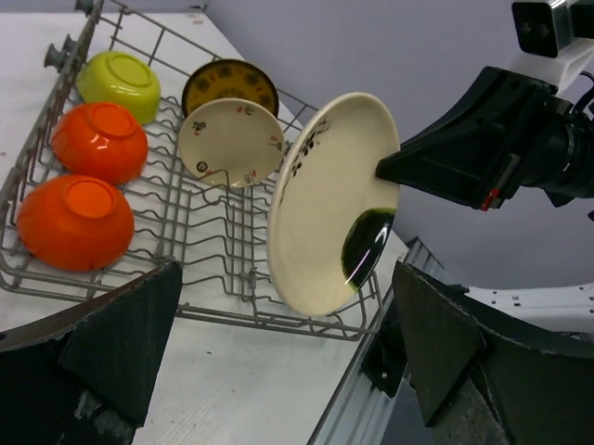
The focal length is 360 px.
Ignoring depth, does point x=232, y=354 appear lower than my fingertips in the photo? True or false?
True.

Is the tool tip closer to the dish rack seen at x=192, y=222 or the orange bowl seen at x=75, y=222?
The orange bowl.

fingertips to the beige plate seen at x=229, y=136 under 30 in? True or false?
True.

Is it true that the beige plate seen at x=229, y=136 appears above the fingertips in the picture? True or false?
True.

